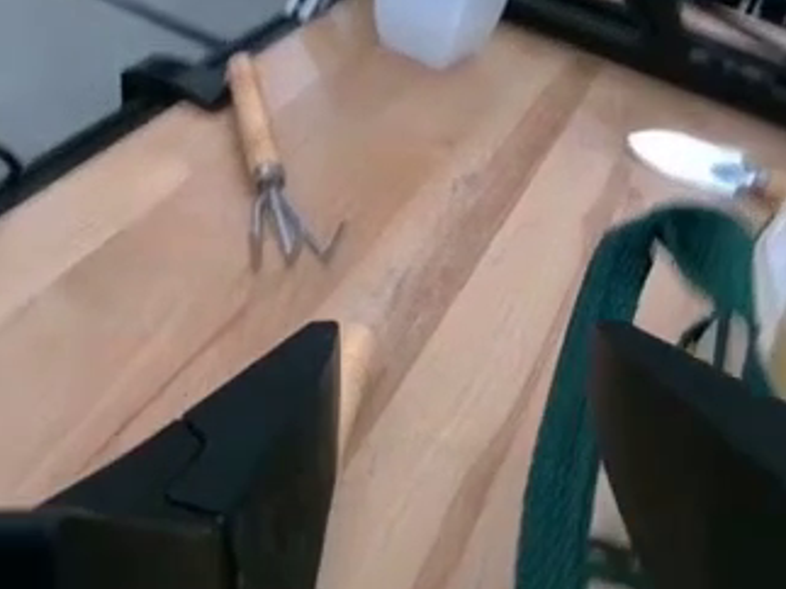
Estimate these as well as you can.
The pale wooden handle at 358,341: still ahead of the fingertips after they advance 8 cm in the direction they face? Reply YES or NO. YES
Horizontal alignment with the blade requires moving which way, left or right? right
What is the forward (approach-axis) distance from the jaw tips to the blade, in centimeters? 35.7 cm
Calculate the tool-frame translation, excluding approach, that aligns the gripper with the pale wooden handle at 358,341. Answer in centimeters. 2.2 cm to the left and 9.3 cm down
